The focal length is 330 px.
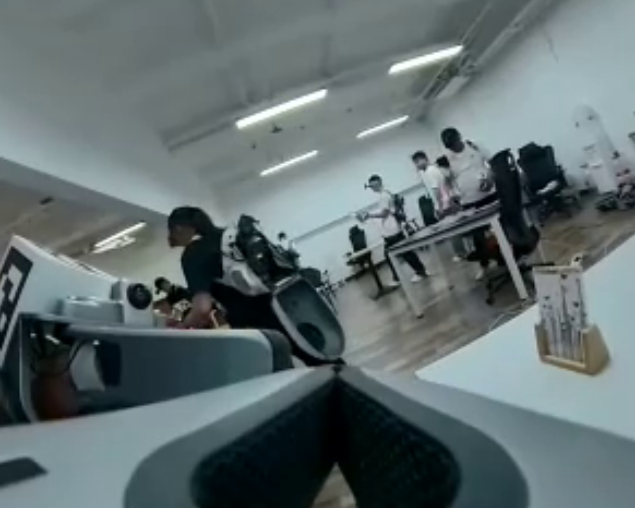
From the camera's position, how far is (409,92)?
5614mm

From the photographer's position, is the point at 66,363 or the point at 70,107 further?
the point at 70,107

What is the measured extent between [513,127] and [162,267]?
255.20 inches

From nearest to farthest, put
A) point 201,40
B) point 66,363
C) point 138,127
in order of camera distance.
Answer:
1. point 66,363
2. point 201,40
3. point 138,127

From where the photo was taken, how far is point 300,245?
5.877 meters

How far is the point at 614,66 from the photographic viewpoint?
2701 millimetres

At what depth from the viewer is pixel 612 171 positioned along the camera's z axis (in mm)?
3345

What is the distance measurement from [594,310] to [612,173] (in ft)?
15.133

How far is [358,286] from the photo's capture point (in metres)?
5.581

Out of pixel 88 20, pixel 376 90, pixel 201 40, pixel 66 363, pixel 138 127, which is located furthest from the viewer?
pixel 376 90

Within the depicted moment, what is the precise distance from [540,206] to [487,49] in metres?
2.657

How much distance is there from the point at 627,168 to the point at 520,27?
8.384 ft

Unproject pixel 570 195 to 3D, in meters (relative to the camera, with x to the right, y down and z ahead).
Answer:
(3.748, -0.790, 4.044)

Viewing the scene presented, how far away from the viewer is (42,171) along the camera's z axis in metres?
1.889

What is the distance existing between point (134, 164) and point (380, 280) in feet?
13.020

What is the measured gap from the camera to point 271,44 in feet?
12.286

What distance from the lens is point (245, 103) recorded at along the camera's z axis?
4.836 meters

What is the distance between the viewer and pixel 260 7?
121.63 inches

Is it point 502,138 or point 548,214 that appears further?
point 502,138

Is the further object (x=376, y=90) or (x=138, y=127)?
(x=376, y=90)

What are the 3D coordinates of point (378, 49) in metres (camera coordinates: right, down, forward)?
(0.938, -3.240, 4.553)

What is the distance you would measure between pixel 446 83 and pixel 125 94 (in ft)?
16.941

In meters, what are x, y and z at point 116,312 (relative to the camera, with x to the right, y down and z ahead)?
(-0.137, 0.042, 0.211)
